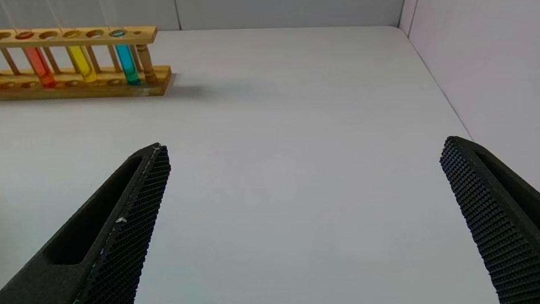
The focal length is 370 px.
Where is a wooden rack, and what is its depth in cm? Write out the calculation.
Location: (36, 90)
Edge pixels: (40, 28), (42, 99)
Size in the image = sqrt((42 - 40)^2 + (99 - 28)^2) = 71 px
Physical size ≈ 9.4 cm
Distance = focal length * physical size / size in the image = 370 * 9.4 / 71 = 49.0 cm
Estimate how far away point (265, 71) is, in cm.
59.7
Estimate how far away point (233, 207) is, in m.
0.355
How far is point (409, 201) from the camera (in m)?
0.372
